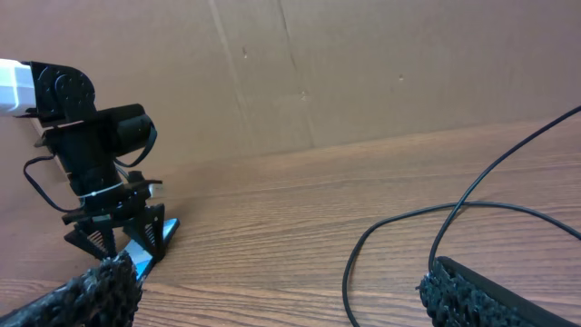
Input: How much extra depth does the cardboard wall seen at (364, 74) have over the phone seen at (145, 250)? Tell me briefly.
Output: 6.1 in farther.
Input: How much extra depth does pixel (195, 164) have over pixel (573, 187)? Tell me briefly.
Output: 16.9 in farther.
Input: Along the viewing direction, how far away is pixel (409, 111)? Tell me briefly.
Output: 22.8 in.
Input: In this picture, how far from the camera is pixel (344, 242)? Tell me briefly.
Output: I'd estimate 14.5 in.
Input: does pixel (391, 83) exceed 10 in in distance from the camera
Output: yep
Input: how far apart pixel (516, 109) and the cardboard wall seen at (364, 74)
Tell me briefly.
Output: Just about 11.0 in.
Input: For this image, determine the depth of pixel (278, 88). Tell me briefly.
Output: Close to 24.7 in.
